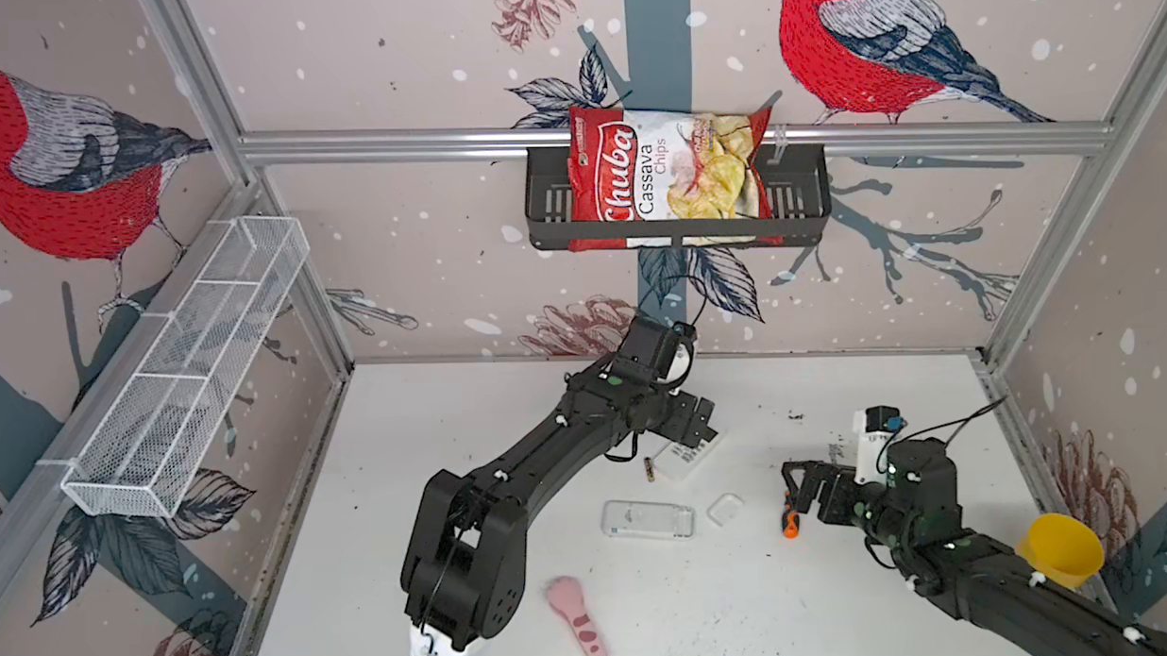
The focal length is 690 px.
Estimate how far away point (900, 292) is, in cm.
119.8
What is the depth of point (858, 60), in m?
0.90
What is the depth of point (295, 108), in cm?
92.4
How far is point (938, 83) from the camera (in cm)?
92.0
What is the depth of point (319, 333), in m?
1.20
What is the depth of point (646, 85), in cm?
93.1
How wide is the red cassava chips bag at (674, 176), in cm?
17.4
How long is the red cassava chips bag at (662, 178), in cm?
25.0
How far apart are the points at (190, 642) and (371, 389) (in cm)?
50.4
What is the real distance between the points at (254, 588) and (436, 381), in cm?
43.4
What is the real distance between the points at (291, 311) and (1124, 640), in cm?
116.5
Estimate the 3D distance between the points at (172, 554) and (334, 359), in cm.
48.2
